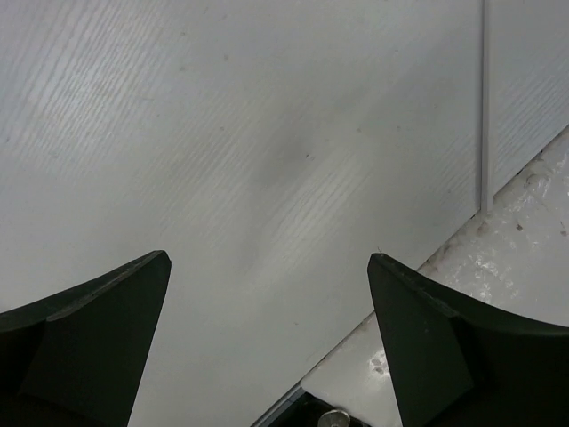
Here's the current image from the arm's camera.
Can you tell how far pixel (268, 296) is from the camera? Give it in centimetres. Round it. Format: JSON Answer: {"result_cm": 26}
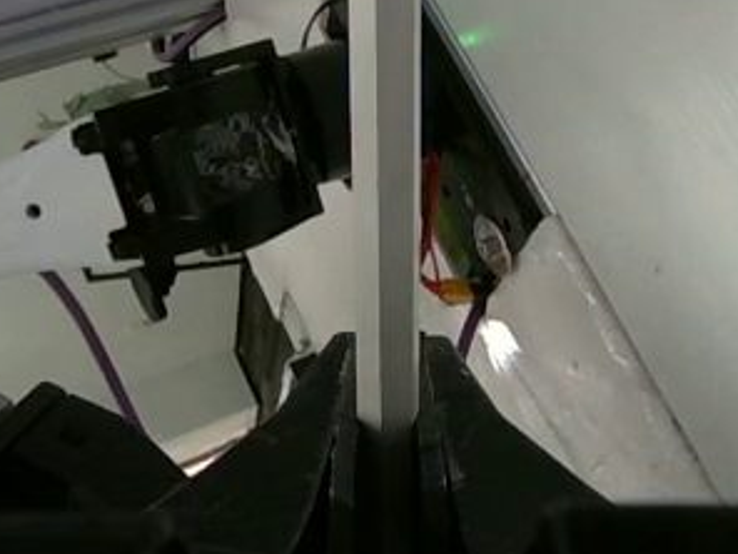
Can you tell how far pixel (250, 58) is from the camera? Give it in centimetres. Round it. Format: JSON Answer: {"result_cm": 41}
